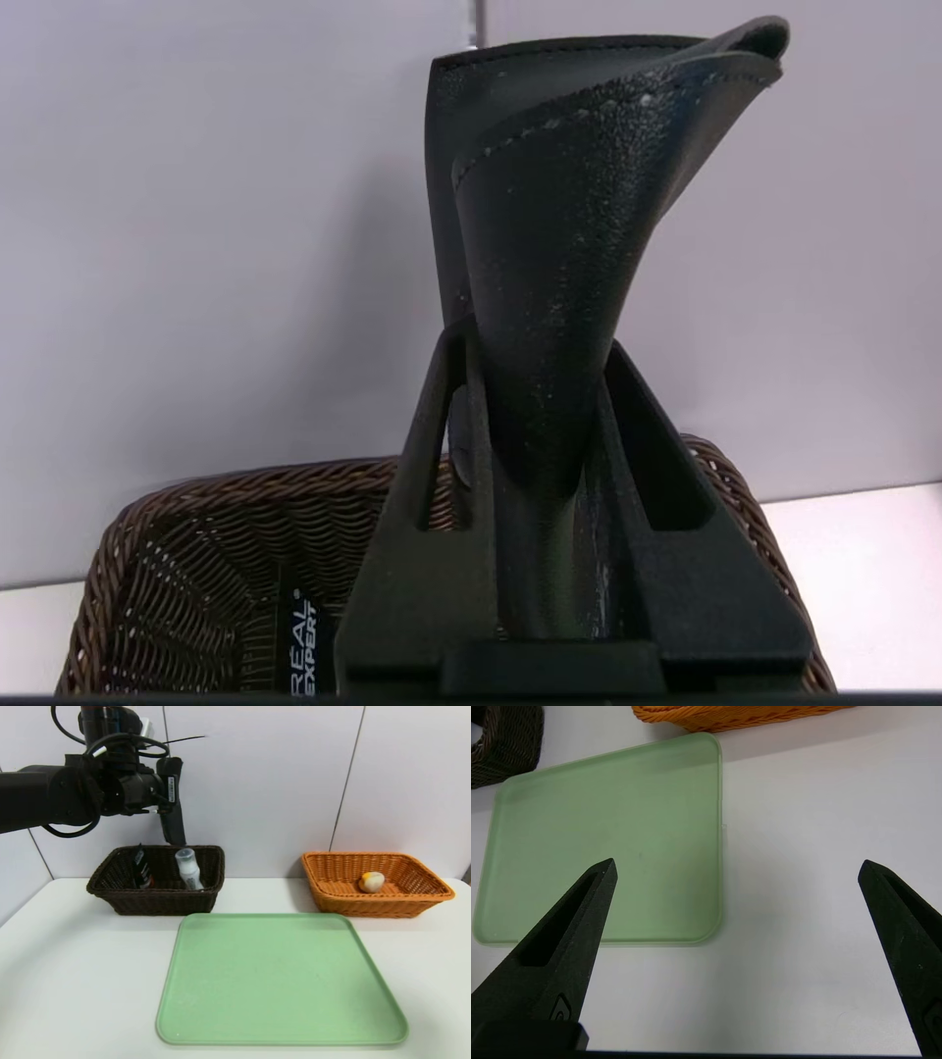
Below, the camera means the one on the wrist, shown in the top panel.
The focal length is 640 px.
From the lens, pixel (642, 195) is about 85mm away.
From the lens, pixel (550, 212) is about 88mm away.
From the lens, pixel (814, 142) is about 196mm away.
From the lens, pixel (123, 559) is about 279mm away.
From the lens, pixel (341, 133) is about 178mm away.
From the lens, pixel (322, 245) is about 208mm away.
